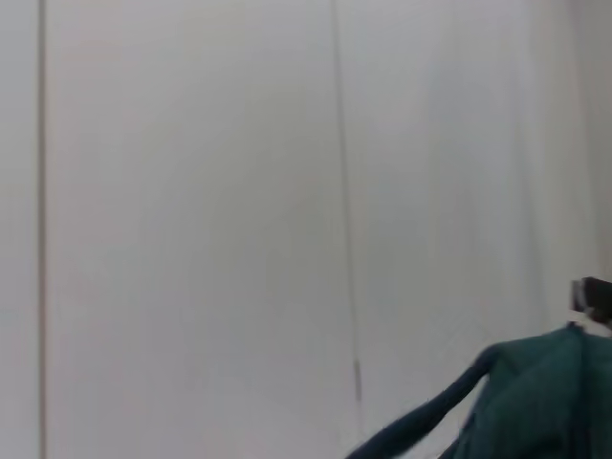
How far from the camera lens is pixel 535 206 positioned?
117.1cm

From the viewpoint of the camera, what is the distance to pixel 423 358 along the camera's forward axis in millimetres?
793

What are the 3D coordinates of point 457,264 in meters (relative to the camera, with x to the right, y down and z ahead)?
(0.242, 0.049, 0.895)

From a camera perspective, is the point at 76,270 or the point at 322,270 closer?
the point at 76,270

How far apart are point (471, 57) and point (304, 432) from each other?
721mm

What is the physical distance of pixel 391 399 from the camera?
727mm

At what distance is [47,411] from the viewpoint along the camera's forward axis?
0.408 metres

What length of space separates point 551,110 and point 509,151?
0.309m

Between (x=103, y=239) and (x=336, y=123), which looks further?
(x=336, y=123)

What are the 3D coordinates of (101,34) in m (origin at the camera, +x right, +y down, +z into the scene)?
(-0.159, -0.159, 0.472)

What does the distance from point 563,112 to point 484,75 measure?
1.476ft

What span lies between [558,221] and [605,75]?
53.3 centimetres

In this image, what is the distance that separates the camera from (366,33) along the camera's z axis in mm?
778

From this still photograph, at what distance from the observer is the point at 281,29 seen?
0.646 meters

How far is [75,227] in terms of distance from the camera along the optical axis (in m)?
0.438

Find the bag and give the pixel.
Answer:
[550, 396]

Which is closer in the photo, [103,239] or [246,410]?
[103,239]

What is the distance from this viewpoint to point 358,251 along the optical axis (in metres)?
0.708
